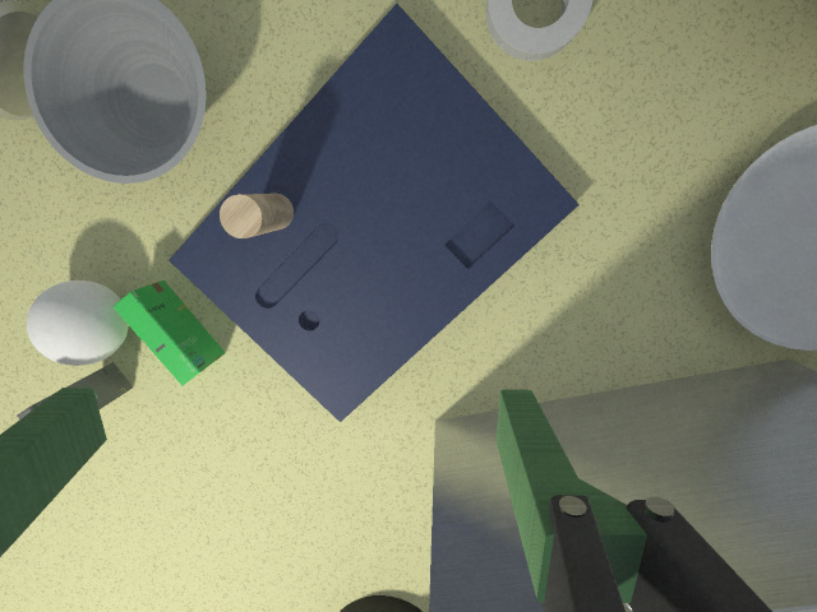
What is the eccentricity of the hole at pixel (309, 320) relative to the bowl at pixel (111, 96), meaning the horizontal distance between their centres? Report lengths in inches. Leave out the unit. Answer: 6.8
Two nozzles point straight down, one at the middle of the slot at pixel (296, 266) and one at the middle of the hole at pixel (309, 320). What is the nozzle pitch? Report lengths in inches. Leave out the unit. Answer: 1.5
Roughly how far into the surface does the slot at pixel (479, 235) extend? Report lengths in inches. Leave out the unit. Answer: 0.2
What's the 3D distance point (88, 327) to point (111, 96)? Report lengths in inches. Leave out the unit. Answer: 5.8
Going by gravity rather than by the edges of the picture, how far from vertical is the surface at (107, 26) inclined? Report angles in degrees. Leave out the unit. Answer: 33
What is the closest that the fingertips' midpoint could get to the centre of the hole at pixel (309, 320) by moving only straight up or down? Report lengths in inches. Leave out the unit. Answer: 2.4
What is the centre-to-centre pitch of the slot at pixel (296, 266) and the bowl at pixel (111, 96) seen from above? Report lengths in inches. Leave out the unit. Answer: 5.5
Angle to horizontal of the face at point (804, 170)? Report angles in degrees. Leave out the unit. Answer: 1
